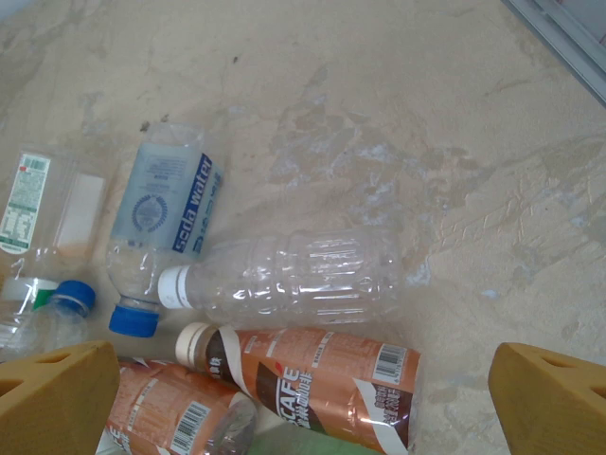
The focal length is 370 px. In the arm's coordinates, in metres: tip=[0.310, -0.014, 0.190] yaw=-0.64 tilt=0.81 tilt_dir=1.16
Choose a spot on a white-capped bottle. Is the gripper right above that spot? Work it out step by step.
White-capped bottle: pixel (339, 277)
Spot straight below the gripper: (355, 352)
Gap right in the image ≈ -0.007 m
Gap up in the image ≈ 0.042 m
Image right, in the arm's axes = (cos(yaw), sin(yaw)) = (cos(-0.64), sin(-0.64)) = (0.802, -0.597)
Image up, in the arm's axes = (-sin(yaw), cos(yaw)) = (0.597, 0.802)
Move = gap right * image right + gap up * image up = -0.007 * (0.802, -0.597) + 0.042 * (0.597, 0.802) = (0.019, 0.038) m
New position = tip + move = (0.310, -0.014) + (0.019, 0.038) = (0.329, 0.024) m
Distance to move = sqrt(0.019^2 + 0.038^2) = 0.042 m
Lined up (within 0.02 m)? 0.042 >= 0.02, so no
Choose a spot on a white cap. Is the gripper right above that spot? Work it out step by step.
White cap: pixel (171, 283)
Spot straight below the gripper: (355, 352)
Gap right in the image ≈ -0.126 m
Gap up in the image ≈ 0.043 m
Image right, in the arm's axes = (cos(yaw), sin(yaw)) = (cos(-0.64), sin(-0.64)) = (0.802, -0.597)
Image up, in the arm's axes = (-sin(yaw), cos(yaw)) = (0.597, 0.802)
Move = gap right * image right + gap up * image up = -0.126 * (0.802, -0.597) + 0.043 * (0.597, 0.802) = (-0.075, 0.110) m
New position = tip + move = (0.310, -0.014) + (-0.075, 0.110) = (0.235, 0.096) m
Distance to move = sqrt((-0.075)^2 + 0.110^2) = 0.133 m
Lined up (within 0.02 m)? 0.133 >= 0.02, so no
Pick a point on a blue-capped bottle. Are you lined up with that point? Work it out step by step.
Blue-capped bottle: pixel (158, 232)
Spot straight below the gripper: (355, 352)
Gap right in the image ≈ -0.136 m
Gap up in the image ≈ 0.078 m
Image right, in the arm's axes = (cos(yaw), sin(yaw)) = (cos(-0.64), sin(-0.64)) = (0.802, -0.597)
Image up, in the arm's axes = (-sin(yaw), cos(yaw)) = (0.597, 0.802)
Move = gap right * image right + gap up * image up = -0.136 * (0.802, -0.597) + 0.078 * (0.597, 0.802) = (-0.063, 0.144) m
New position = tip + move = (0.310, -0.014) + (-0.063, 0.144) = (0.247, 0.130) m
Distance to move = sqrt((-0.063)^2 + 0.144^2) = 0.157 m
Lined up (within 0.02 m)? 0.157 >= 0.02, so no
